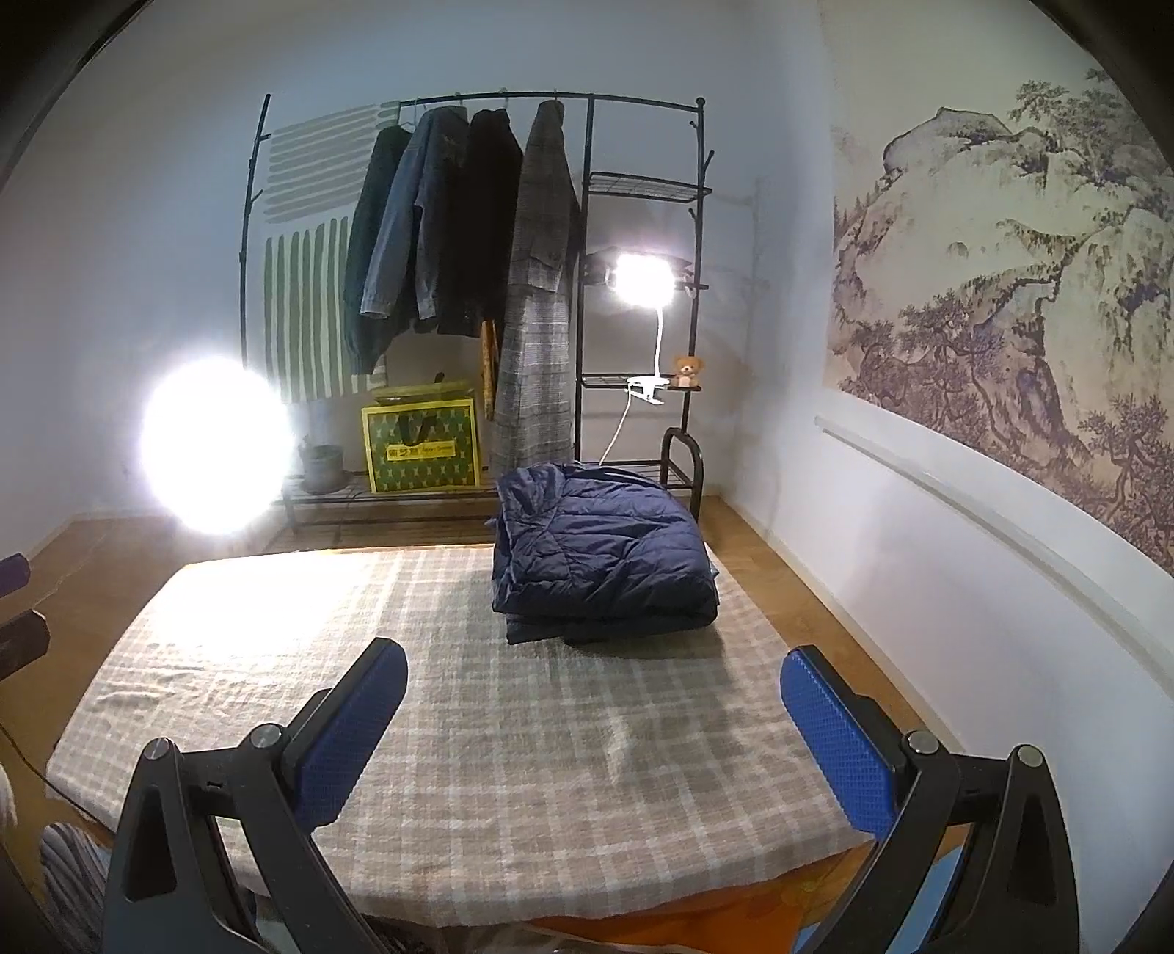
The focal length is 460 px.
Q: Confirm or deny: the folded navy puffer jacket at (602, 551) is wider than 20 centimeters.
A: Yes.
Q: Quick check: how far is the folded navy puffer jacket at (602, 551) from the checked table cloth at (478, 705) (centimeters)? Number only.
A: 25.7
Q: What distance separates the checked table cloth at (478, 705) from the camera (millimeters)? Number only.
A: 497
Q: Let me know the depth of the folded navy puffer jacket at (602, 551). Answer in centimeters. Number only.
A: 60.5
